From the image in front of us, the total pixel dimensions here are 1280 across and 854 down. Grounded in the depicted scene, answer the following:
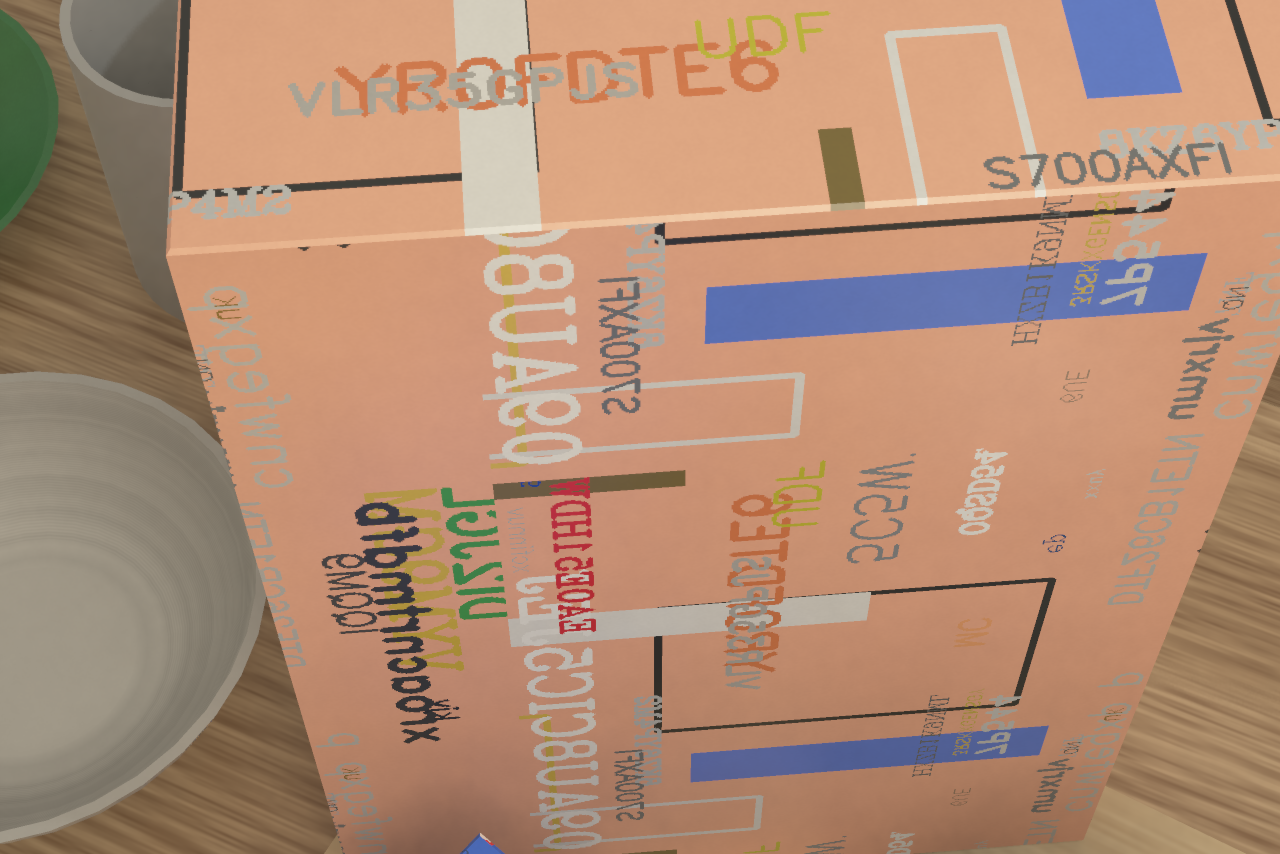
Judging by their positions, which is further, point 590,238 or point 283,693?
point 283,693

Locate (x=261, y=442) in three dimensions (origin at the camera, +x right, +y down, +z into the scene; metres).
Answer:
(-0.067, 0.003, 0.391)

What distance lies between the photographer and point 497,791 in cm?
52.0

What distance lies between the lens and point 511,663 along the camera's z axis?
0.468 meters

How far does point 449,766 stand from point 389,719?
0.029 metres

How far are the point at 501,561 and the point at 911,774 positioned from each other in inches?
5.83

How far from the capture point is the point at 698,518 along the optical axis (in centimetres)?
42.5

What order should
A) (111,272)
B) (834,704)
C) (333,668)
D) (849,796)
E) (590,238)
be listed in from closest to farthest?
1. (590,238)
2. (333,668)
3. (834,704)
4. (849,796)
5. (111,272)

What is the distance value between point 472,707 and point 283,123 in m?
0.168

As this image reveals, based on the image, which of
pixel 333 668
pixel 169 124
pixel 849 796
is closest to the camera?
pixel 333 668

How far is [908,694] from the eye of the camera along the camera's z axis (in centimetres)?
49.6

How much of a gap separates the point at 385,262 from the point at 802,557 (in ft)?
0.416

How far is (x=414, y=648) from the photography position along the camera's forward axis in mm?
459

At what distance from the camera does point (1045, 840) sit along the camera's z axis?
57.3 centimetres

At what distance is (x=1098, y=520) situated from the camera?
438 millimetres

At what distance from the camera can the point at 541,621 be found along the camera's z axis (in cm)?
45.4

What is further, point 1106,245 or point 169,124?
point 169,124

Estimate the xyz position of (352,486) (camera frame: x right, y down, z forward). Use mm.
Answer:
(-53, 11, 405)

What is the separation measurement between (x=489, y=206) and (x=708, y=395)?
0.202 feet

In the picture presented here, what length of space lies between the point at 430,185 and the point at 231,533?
0.266 metres

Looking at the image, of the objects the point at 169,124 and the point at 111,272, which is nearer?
the point at 169,124

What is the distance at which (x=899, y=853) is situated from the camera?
22.52 inches

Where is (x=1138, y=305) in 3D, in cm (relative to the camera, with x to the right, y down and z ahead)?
(8.6, -2.1, 37.8)
